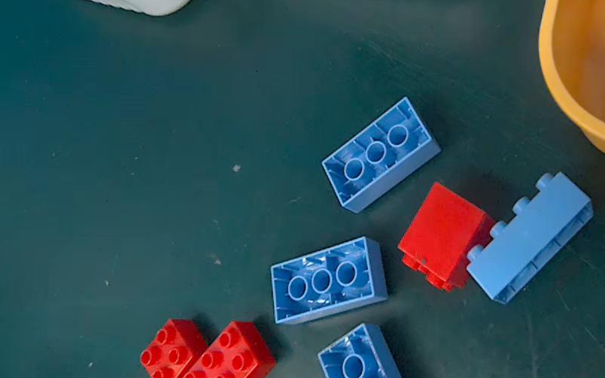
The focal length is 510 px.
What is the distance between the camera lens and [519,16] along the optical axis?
295 mm

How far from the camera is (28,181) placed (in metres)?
0.506

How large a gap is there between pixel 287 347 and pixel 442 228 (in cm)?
12.6

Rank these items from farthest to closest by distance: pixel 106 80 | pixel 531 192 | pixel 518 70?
pixel 106 80 > pixel 518 70 > pixel 531 192

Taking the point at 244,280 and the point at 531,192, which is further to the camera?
the point at 244,280

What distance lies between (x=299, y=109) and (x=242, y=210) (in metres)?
0.078

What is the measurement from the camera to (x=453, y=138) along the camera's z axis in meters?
0.297

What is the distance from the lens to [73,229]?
0.455 m

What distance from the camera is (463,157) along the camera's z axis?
290mm

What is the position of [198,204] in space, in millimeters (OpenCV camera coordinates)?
(-72, 10, 390)

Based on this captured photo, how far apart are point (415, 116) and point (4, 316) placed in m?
0.386

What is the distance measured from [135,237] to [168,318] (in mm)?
71

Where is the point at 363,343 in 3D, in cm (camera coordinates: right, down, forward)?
(3.5, 7.9, 27.7)

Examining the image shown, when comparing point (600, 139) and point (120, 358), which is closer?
point (600, 139)

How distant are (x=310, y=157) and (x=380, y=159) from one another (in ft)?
0.191

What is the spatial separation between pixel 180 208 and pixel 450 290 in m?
0.215

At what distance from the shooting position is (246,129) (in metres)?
0.386

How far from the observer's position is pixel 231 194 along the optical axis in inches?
14.81

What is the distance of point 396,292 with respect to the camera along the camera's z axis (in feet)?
0.954

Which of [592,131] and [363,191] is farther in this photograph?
[363,191]

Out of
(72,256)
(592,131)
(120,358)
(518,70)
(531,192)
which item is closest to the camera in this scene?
(592,131)

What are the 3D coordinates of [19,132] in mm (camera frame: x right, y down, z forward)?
(-264, -51, 536)

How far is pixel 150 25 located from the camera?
0.478 meters
